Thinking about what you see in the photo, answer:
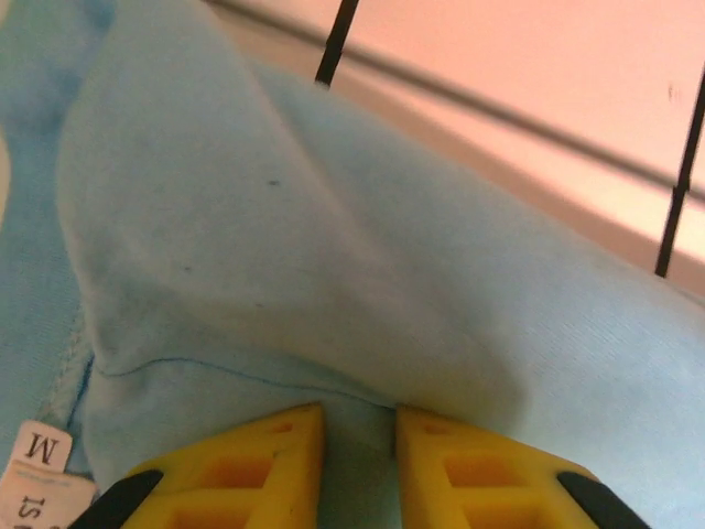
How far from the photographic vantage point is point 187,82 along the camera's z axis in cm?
9.7

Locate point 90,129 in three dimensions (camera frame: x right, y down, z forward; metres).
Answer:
(-0.058, -0.031, 0.097)

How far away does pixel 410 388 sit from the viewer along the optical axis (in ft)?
0.33

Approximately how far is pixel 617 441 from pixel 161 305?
0.375 feet

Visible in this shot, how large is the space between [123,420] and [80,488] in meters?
0.01

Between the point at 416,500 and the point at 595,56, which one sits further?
the point at 595,56

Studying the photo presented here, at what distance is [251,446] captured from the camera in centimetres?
7.2

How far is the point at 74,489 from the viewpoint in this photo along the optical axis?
8.8 centimetres

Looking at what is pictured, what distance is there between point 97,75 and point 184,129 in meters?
0.02

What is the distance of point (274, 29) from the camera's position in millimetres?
99

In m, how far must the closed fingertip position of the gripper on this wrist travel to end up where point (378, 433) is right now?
0.009

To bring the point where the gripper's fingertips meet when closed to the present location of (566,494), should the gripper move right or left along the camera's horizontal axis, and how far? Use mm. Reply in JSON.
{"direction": "right", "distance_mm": 28}

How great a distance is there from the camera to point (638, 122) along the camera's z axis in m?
0.11

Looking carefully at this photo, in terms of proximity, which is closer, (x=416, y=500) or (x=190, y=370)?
(x=416, y=500)

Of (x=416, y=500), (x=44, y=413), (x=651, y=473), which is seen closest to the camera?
(x=416, y=500)

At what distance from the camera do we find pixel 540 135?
10.9cm

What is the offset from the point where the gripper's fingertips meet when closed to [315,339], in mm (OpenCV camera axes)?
(-9, -18, 4)

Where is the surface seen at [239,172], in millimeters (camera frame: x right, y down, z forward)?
(-24, -21, 96)

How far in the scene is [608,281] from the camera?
0.11m

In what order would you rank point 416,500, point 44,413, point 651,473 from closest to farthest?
1. point 416,500
2. point 44,413
3. point 651,473

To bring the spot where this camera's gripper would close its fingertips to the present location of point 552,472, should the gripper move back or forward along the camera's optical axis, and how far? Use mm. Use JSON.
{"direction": "back", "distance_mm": 30}

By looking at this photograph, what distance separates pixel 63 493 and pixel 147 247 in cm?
5.2

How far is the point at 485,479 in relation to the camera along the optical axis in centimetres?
7.2

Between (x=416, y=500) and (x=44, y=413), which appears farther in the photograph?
(x=44, y=413)

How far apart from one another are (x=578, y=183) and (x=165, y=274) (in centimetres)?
10.2

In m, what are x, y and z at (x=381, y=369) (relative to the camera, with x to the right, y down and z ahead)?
(0.007, 0.023, 0.099)

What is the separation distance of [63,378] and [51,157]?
5.0cm
